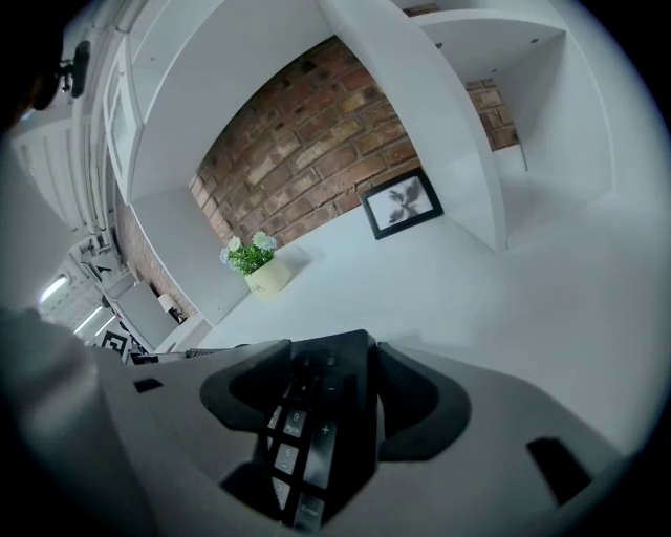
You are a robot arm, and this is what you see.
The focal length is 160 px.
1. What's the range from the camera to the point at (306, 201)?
467 millimetres
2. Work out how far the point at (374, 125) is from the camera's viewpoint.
319 millimetres
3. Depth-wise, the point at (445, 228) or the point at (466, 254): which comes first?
the point at (466, 254)
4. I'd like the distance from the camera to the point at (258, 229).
559 millimetres
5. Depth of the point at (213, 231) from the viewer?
521 millimetres
